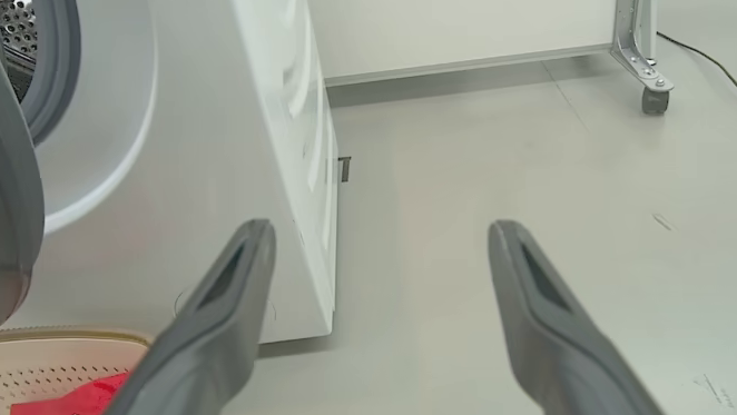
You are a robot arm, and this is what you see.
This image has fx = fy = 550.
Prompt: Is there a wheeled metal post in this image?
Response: yes

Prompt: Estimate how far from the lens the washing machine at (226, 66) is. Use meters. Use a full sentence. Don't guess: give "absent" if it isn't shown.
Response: The depth of the washing machine at (226, 66) is 0.427 meters.

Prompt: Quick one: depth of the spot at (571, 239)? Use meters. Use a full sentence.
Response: The range from the camera to the spot at (571, 239) is 0.754 meters.

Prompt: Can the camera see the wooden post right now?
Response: no

